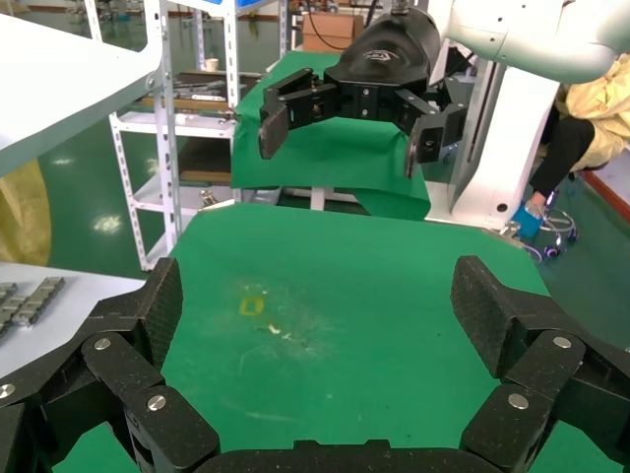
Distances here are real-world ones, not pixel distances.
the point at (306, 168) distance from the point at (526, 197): 119 centimeters.
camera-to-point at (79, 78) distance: 49 centimeters.
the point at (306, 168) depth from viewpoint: 143 centimeters.
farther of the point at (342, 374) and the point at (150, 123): The point at (150, 123).
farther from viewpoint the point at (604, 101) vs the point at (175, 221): The point at (604, 101).
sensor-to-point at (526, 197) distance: 206 centimeters.
